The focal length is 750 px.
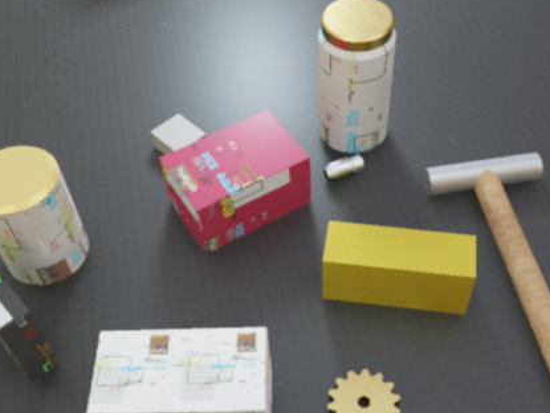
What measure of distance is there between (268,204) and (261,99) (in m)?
0.173

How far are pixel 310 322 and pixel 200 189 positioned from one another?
0.492ft

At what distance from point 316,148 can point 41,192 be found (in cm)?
28.7

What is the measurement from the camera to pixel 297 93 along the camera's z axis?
0.825m

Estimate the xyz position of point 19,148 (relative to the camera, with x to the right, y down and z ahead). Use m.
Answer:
(-0.214, -0.048, 0.634)

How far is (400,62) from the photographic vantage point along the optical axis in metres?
0.849

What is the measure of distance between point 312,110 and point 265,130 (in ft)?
0.396

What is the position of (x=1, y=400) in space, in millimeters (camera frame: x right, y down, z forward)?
(-221, 157, 608)

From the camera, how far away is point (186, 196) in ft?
2.148

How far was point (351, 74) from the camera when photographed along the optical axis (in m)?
0.677

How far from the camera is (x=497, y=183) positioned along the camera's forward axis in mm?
697

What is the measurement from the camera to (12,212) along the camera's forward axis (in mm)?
595

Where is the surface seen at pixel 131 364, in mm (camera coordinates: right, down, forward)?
(-103, 114, 541)

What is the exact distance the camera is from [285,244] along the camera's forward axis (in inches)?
27.33

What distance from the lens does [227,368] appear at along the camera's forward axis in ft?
1.754

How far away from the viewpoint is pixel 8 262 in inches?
25.88
